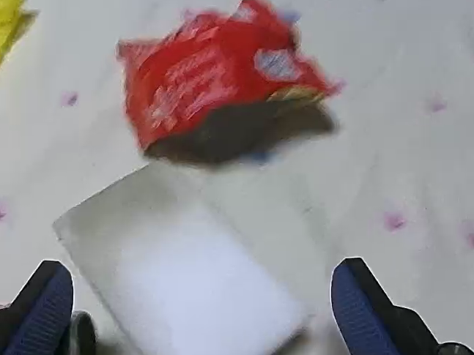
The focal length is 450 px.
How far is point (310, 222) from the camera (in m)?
0.180
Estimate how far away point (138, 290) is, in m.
0.134
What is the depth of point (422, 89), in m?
0.223
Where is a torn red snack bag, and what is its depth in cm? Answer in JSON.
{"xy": [205, 89], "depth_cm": 17.8}
